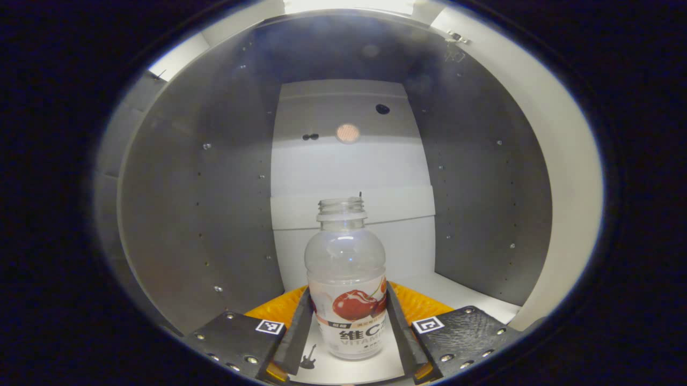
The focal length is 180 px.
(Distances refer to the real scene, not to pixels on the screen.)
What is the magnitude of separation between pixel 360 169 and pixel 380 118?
0.171 metres

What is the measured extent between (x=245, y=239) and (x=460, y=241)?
0.376m

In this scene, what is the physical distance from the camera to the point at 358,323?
3.56 inches

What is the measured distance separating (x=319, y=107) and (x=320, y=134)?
94mm

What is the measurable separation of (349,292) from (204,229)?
145mm

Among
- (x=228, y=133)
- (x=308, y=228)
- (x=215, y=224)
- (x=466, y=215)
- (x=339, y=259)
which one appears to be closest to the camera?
(x=339, y=259)

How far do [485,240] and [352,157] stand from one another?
12.85 inches

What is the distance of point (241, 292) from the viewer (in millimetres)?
158

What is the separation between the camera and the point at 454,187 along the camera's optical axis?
0.289m

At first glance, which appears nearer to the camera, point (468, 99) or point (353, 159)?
point (468, 99)

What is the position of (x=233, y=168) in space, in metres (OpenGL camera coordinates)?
(-0.143, 0.041, -0.192)

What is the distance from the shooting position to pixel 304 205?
0.345 meters

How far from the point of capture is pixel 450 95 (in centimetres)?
23.0

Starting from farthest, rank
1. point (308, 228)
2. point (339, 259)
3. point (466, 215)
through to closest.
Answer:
1. point (308, 228)
2. point (466, 215)
3. point (339, 259)

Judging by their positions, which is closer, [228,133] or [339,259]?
[339,259]

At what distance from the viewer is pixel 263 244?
271 mm

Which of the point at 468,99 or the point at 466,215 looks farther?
the point at 466,215

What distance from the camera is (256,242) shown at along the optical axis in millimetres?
242

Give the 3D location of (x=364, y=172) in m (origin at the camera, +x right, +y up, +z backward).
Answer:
(0.049, 0.056, -0.367)

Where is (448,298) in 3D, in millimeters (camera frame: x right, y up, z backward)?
(190, -210, -208)

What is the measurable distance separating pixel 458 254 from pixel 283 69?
0.652m

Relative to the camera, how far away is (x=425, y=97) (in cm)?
32.0

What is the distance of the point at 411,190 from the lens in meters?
0.371
